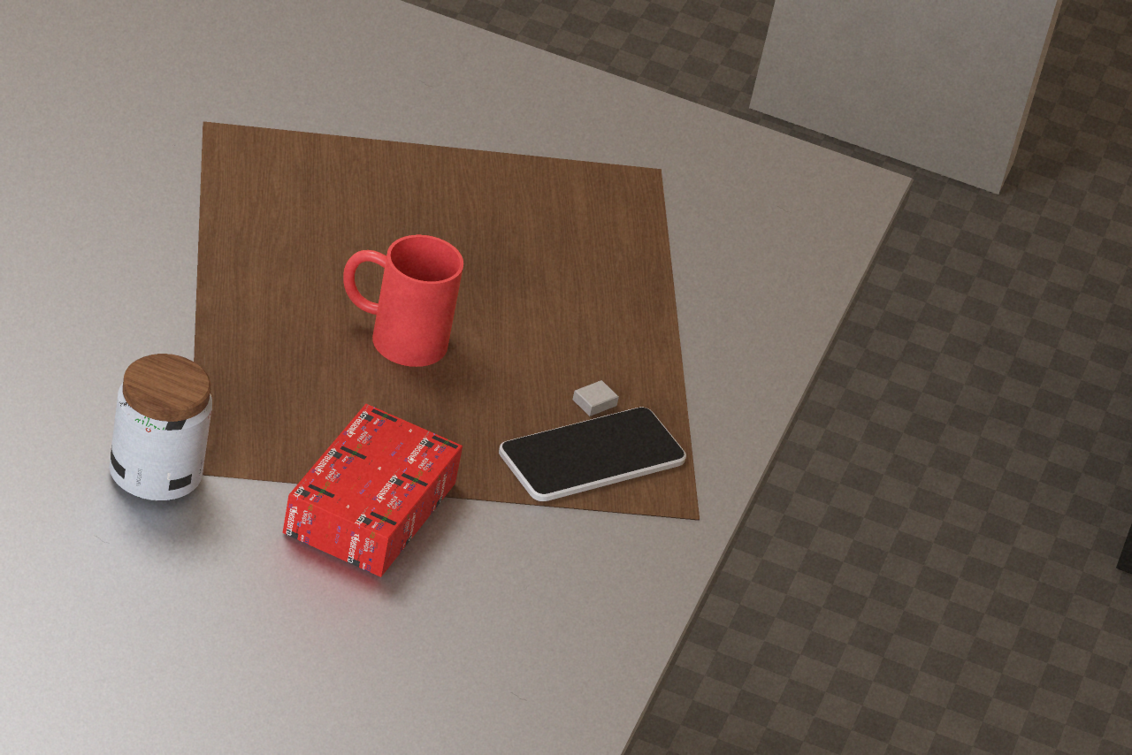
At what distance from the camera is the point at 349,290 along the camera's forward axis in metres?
3.395

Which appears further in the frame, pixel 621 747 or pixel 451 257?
pixel 451 257

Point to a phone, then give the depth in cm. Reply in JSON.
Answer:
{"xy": [592, 453], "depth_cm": 332.6}

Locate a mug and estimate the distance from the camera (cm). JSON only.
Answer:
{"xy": [411, 298], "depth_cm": 334.0}

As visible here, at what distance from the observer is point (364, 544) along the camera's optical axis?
10.378 feet

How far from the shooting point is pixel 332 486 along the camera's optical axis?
125.40 inches

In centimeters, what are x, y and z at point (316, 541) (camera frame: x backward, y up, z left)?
(-318.6, -13.5, 20.5)

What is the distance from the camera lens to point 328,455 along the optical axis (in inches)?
126.50

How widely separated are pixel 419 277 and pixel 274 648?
17.58 inches

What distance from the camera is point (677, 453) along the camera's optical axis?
334.5 centimetres

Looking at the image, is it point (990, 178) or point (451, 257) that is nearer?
point (451, 257)

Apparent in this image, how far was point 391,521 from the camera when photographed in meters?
3.165

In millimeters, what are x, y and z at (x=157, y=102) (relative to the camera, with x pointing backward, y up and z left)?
(-3619, 257, 381)

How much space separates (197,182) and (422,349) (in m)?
0.306

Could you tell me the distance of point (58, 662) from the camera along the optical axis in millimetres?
3043

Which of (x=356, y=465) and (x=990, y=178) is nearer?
(x=356, y=465)

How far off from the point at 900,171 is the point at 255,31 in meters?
1.719

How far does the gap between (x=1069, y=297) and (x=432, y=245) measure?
1.909 m

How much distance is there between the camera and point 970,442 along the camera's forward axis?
15.940ft
